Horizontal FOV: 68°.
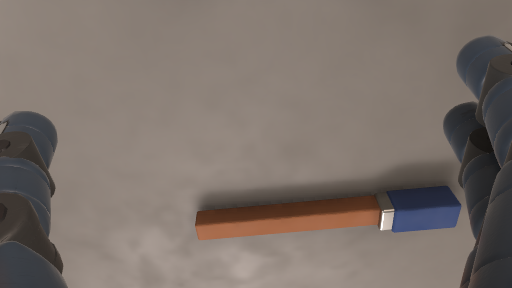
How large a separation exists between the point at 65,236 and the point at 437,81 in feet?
0.924

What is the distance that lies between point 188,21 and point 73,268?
22.7 cm

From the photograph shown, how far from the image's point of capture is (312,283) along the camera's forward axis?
329mm

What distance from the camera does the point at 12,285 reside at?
0.209 ft

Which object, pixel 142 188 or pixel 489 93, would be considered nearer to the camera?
pixel 489 93

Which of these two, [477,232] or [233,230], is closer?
[477,232]

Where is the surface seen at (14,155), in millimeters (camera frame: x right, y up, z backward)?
(-64, -3, -101)

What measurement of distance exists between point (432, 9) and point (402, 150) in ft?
0.301

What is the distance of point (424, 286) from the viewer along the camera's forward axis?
337 mm

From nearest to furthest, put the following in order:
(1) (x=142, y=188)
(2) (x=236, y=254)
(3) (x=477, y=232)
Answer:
(3) (x=477, y=232) < (1) (x=142, y=188) < (2) (x=236, y=254)

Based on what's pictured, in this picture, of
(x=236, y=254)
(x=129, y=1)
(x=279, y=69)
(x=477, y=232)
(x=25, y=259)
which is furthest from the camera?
(x=236, y=254)

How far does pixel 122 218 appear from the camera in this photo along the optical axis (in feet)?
0.916

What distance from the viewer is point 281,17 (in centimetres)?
20.2

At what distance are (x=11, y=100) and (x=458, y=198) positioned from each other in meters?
0.306

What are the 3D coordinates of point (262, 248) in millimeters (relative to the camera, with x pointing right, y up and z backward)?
(5, -83, -302)

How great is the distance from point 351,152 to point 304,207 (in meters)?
0.052

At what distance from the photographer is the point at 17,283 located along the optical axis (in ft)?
0.211

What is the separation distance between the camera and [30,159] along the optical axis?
0.105 m

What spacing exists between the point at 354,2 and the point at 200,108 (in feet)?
0.346

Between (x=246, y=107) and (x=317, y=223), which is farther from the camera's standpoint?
(x=317, y=223)

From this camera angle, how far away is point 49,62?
0.695 feet

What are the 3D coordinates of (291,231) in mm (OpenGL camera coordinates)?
(25, -62, -270)

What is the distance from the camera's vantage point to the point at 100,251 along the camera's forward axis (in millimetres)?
298
